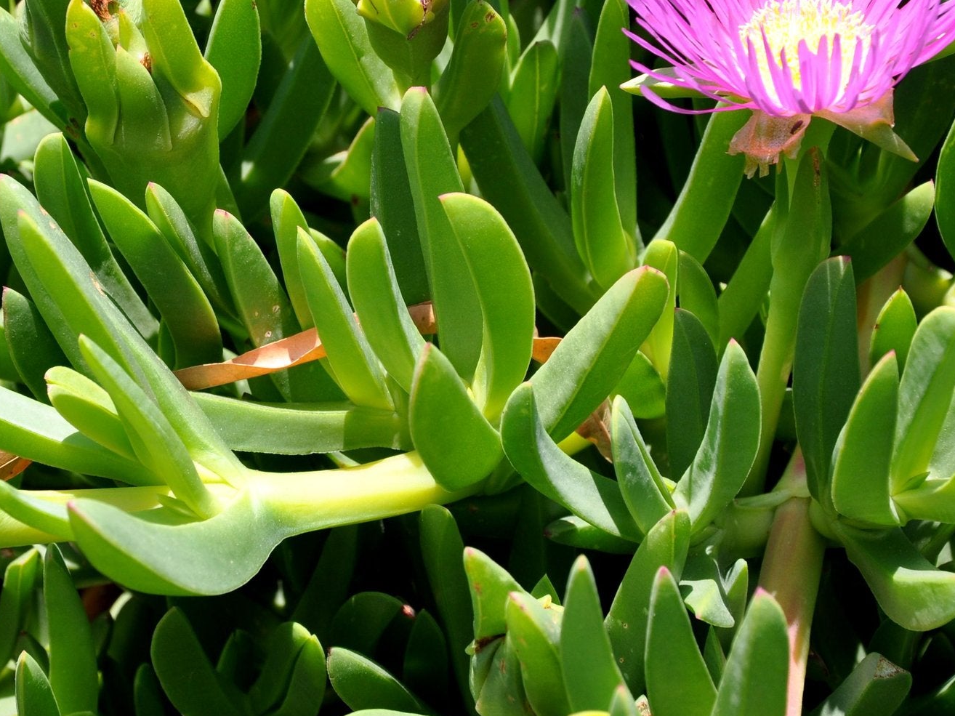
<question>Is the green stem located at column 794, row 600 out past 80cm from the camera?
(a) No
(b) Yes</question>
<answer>a</answer>
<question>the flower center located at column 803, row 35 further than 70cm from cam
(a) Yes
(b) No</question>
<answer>b</answer>
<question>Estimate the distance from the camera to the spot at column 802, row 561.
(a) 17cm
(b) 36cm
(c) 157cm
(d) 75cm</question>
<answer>b</answer>
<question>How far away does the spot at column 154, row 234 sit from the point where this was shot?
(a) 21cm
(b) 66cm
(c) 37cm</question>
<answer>c</answer>
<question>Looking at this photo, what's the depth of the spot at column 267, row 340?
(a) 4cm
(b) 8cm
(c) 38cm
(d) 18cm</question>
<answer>c</answer>
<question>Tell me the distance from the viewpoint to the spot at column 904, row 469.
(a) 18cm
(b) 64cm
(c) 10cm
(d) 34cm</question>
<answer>d</answer>
